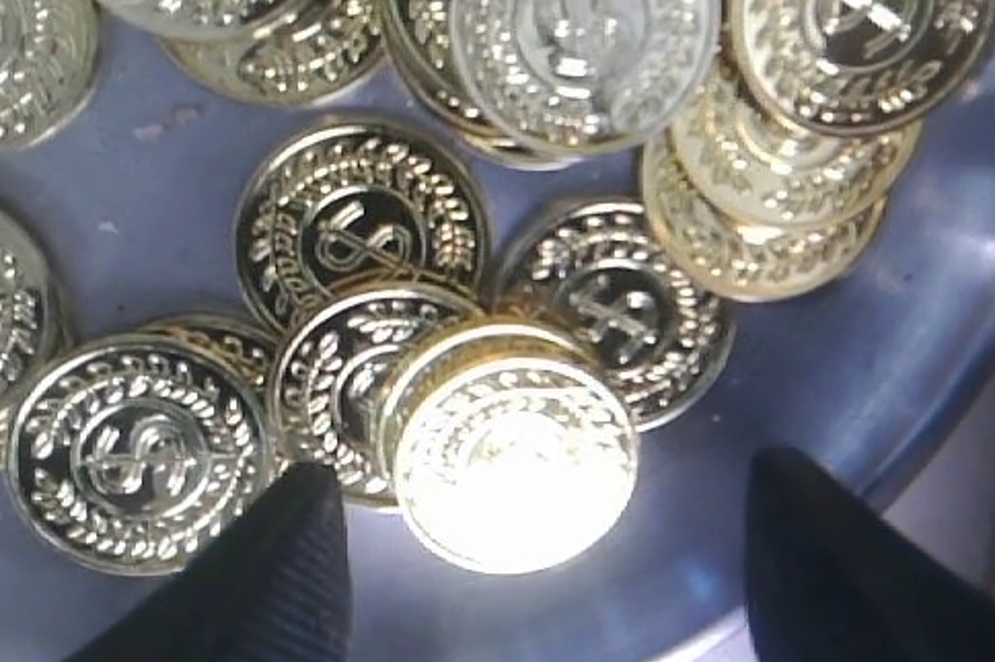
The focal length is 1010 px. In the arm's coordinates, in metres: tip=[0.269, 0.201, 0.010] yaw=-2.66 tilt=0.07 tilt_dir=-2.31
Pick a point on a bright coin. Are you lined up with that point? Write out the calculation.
Bright coin: at (514, 463)
Going straight down, the gripper lands at: (529, 449)
Offset right in the image ≈ -0.002 m
Offset up in the image ≈ -0.002 m
Image right, in the arm's axes = (cos(yaw), sin(yaw)) = (cos(-2.66), sin(-2.66)) = (-0.886, -0.463)
Image up, in the arm's axes = (-sin(yaw), cos(yaw)) = (0.463, -0.886)
Move = offset right * image right + offset up * image up = -0.002 * (-0.886, -0.463) + (-0.002) * (0.463, -0.886) = (0.001, 0.003) m
New position = tip + move = (0.269, 0.201) + (0.001, 0.003) = (0.270, 0.204) m
Length of the move = sqrt(0.001^2 + 0.003^2) = 0.003 m
Lined up (within 0.02 m)? 0.003 < 0.02, so yes
